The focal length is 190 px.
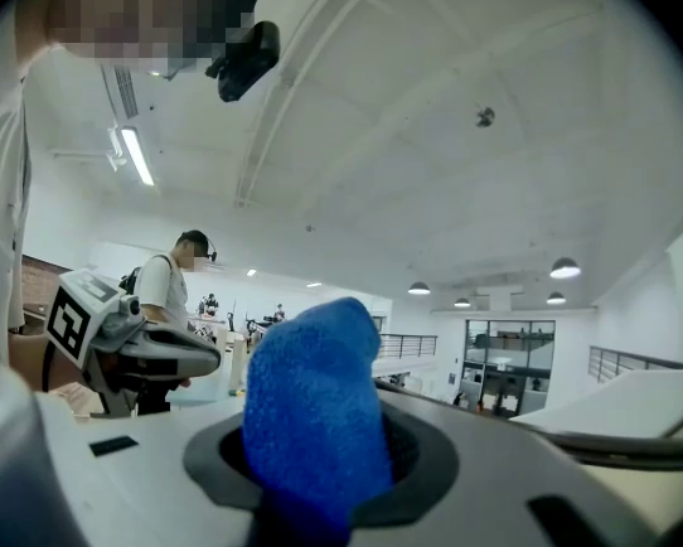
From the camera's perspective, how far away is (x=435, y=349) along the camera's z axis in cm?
630.4

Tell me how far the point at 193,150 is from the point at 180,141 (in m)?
0.23

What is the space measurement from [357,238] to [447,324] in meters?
4.60

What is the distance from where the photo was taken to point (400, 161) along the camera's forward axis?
8.327 feet

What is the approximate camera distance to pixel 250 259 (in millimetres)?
3506

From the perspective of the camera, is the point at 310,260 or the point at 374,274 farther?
the point at 374,274

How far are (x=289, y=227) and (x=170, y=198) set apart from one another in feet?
8.18

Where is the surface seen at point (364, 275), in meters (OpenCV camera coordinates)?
(0.569, 0.044, 4.618)

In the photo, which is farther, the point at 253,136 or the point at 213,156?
the point at 213,156

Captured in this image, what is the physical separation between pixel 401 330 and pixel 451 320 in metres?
2.04

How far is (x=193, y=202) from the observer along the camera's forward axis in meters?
3.01

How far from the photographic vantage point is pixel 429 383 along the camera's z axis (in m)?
5.70

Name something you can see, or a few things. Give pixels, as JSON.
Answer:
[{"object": "cloth", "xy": [314, 432]}]

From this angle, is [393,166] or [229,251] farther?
[229,251]

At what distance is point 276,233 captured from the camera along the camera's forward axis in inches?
147.00

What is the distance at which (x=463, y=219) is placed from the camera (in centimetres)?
341.0

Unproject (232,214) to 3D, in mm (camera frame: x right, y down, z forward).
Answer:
(-2128, -1197, 3363)

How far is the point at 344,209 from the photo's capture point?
3.69 meters
